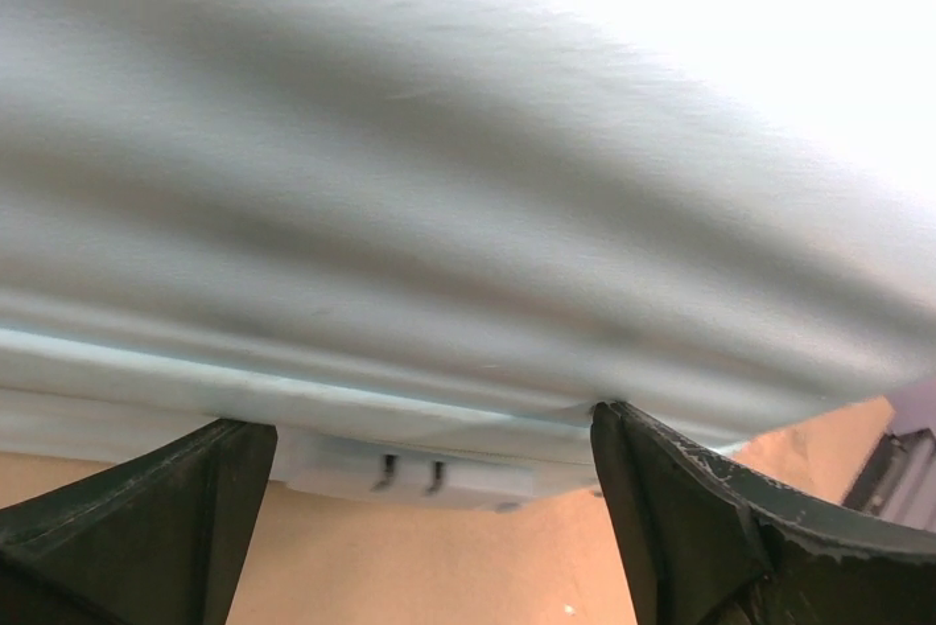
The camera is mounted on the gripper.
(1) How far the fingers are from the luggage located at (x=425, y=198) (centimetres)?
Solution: The separation between the fingertips and the luggage located at (x=425, y=198) measures 7.6 centimetres.
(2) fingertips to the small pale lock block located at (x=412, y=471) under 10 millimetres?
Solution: No.
